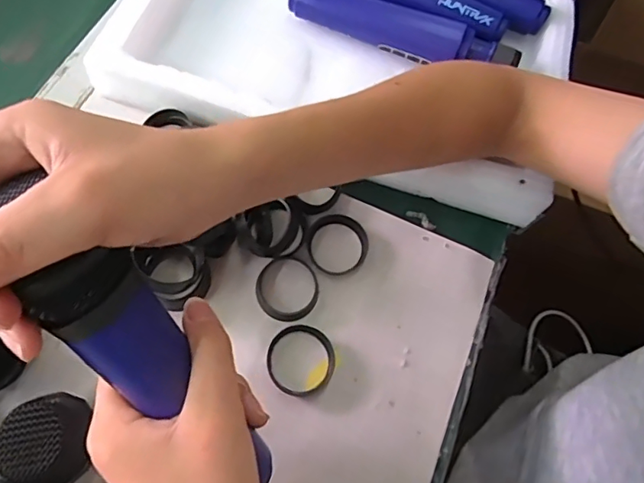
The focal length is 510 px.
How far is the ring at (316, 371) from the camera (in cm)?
33.4
